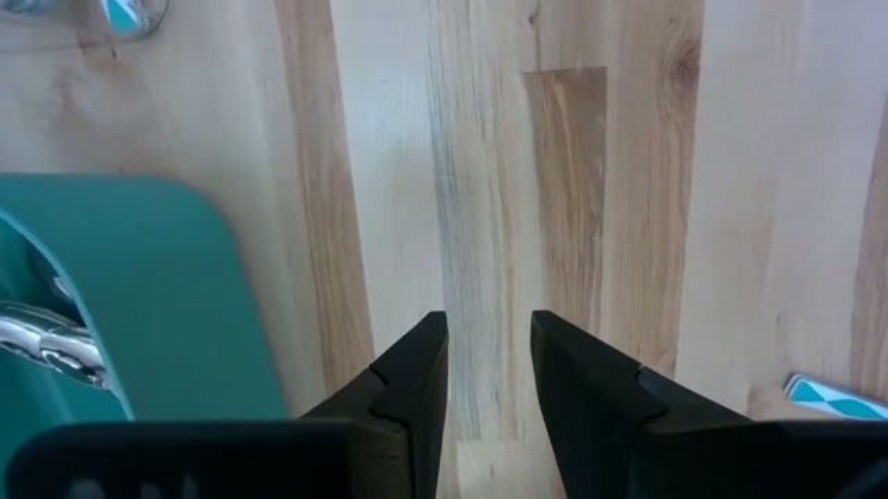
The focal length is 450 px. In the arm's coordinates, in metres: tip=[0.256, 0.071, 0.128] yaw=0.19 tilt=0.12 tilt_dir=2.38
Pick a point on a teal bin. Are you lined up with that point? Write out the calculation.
Teal bin: at (131, 234)
Spot straight below the gripper: (486, 227)
Offset right in the image ≈ -0.132 m
Offset up in the image ≈ 0.013 m
Image right, in the arm's axes = (cos(yaw), sin(yaw)) = (cos(0.19), sin(0.19)) = (0.982, 0.189)
Image up, in the arm's axes = (-sin(yaw), cos(yaw)) = (-0.189, 0.982)
Move = offset right × image right + offset up × image up = -0.132 × (0.982, 0.189) + 0.013 × (-0.189, 0.982) = (-0.132, -0.012) m
New position = tip + move = (0.256, 0.071) + (-0.132, -0.012) = (0.124, 0.059) m
Length of the move = √((-0.132)² + (-0.012)²) = 0.133 m
Lined up (within 0.02 m)? 0.133 ≥ 0.02, so no
